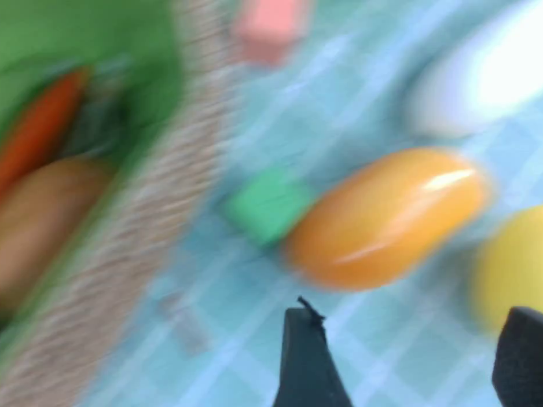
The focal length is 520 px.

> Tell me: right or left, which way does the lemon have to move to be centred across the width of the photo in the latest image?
left
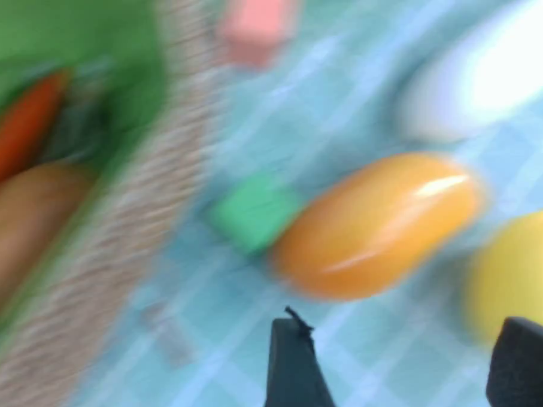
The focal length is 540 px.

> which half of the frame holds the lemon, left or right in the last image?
right
